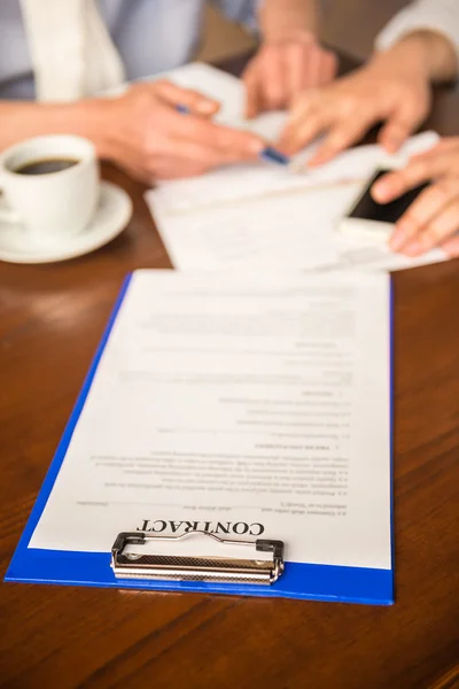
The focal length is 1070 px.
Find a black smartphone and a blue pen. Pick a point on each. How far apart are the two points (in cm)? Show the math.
Black smartphone: pixel (375, 211), depth ≈ 91.4 cm
Blue pen: pixel (265, 152), depth ≈ 99.8 cm
Offset across the image ≈ 11.2 cm
Depth offset = 99.8 − 91.4 = 8.4 cm
Straight-line distance = √(offset across the image² + depth offset²) = √(11.2² + 8.4²) = 14.0 cm
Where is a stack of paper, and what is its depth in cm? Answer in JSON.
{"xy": [272, 202], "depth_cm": 95.7}
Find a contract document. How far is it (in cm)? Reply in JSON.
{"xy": [231, 432], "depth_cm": 72.4}
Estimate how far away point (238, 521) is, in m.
0.673
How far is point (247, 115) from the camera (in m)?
1.102
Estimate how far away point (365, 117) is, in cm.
104.1
